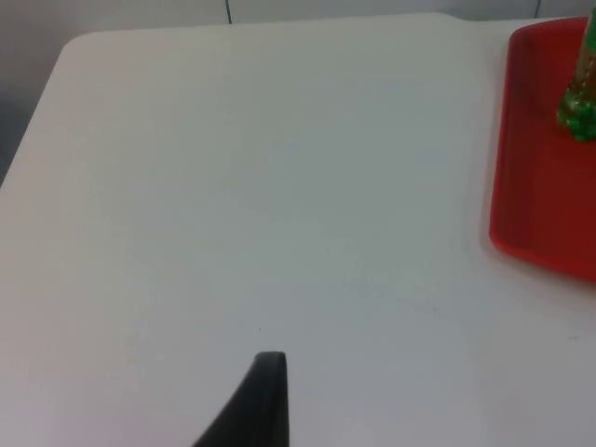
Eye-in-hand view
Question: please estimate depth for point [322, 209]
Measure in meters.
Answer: 0.529 meters

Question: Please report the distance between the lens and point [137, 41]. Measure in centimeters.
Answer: 72.9 centimeters

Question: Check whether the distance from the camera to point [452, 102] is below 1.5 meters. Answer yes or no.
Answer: Yes

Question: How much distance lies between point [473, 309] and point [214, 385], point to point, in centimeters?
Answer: 20.9 centimeters

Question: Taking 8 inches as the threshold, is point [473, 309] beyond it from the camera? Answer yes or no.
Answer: Yes

